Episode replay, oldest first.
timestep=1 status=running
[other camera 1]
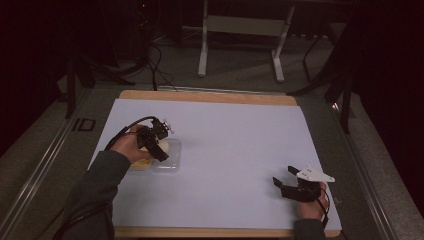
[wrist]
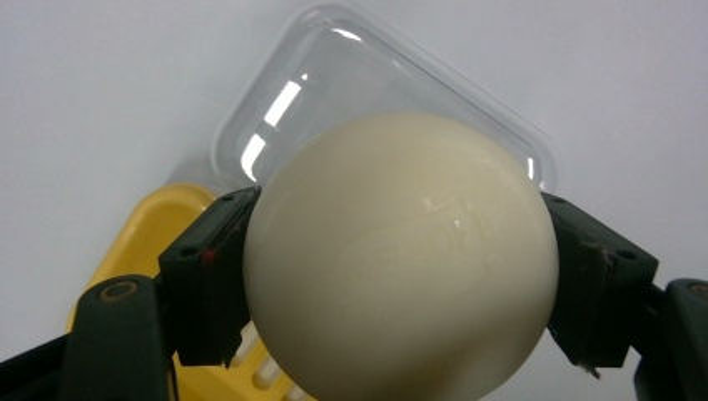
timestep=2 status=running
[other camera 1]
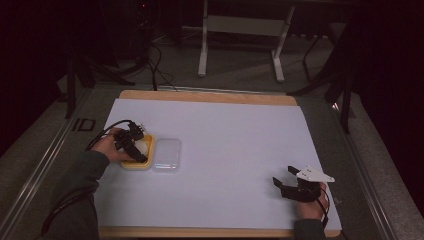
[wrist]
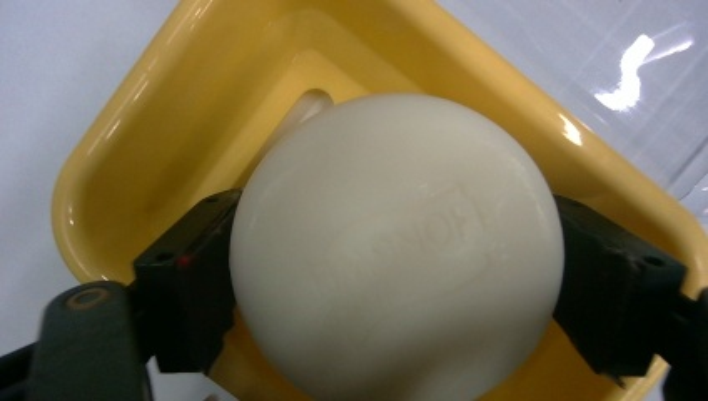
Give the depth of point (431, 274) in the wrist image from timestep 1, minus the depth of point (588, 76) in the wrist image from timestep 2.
-4.2 centimeters

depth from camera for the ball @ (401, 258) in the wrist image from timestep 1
~6.6 centimeters

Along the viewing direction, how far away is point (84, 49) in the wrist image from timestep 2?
~11.0 centimeters

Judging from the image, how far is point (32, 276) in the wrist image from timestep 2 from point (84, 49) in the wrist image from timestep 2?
~7.5 centimeters

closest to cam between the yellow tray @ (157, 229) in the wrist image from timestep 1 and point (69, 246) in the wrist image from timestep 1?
the yellow tray @ (157, 229) in the wrist image from timestep 1

